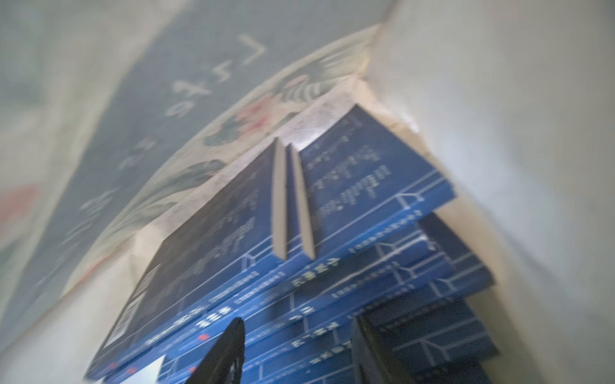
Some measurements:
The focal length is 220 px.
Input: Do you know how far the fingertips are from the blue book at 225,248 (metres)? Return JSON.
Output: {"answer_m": 0.056}
